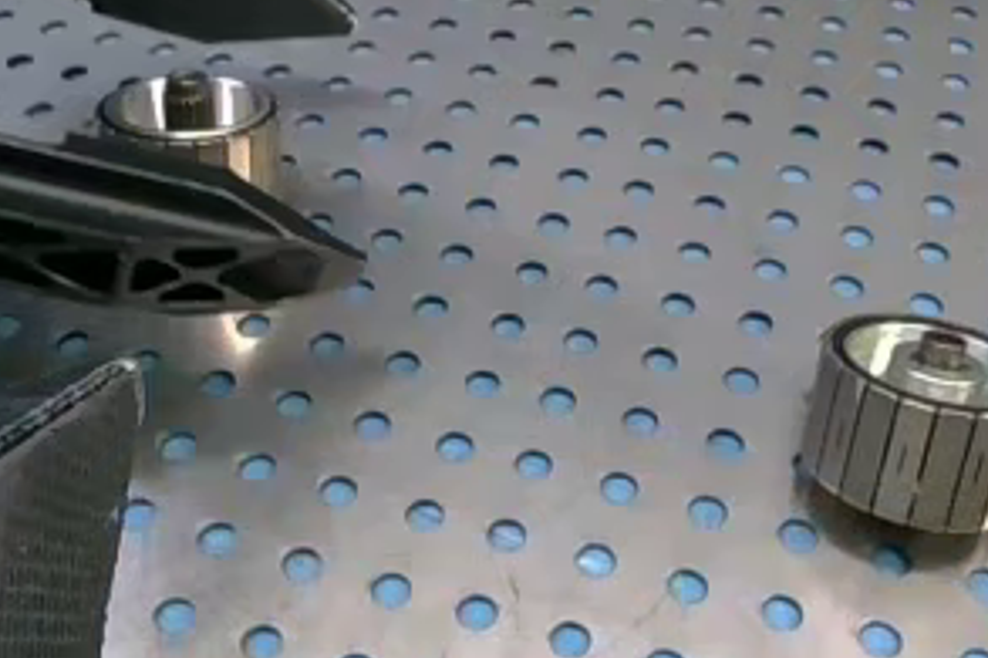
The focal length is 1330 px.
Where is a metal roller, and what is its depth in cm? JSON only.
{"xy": [925, 413], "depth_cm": 20.4}
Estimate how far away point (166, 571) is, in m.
0.213
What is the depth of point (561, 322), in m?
0.252
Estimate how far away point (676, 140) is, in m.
0.289
